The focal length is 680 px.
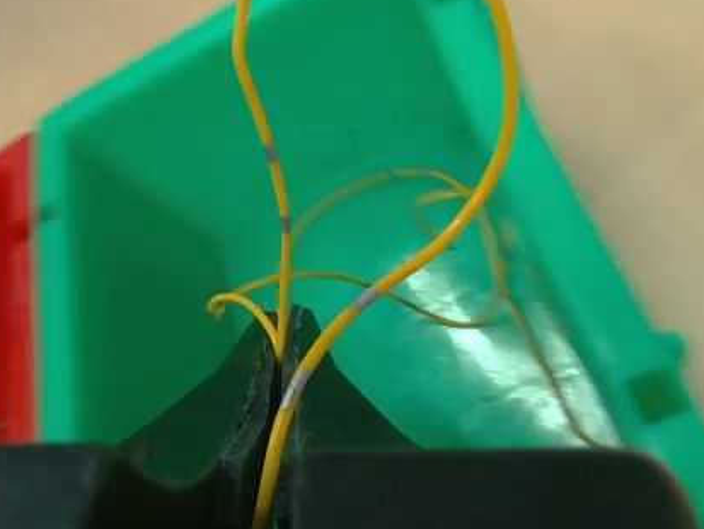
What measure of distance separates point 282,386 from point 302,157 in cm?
12.6

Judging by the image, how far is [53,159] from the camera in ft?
0.589

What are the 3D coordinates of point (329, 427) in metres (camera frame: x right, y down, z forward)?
(-0.003, 0.020, 0.083)

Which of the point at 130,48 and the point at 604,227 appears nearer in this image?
the point at 604,227

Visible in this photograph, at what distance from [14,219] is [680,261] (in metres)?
0.180

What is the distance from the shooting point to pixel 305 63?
0.594 feet

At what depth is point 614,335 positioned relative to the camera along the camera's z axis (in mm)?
102

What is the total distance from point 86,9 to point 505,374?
1.015 ft

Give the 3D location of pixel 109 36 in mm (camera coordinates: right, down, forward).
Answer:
(-126, -118, 338)

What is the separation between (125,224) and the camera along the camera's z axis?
0.191 m

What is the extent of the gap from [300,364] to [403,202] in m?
0.117

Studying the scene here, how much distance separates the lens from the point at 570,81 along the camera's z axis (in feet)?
0.687

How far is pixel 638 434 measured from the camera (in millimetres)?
98

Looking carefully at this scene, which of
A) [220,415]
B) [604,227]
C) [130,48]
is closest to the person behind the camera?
[220,415]

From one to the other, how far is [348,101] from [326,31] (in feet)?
0.091

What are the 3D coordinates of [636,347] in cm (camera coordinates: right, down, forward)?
(4.1, 1.2, 10.1)

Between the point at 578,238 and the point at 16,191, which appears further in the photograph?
the point at 16,191

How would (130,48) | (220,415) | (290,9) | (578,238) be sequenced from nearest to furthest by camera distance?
(220,415) < (578,238) < (290,9) < (130,48)

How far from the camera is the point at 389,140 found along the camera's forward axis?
215mm

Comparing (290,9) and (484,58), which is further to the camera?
(290,9)

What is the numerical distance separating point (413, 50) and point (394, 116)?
0.086 ft

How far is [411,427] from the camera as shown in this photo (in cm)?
18.9

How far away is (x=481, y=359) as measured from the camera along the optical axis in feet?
0.615
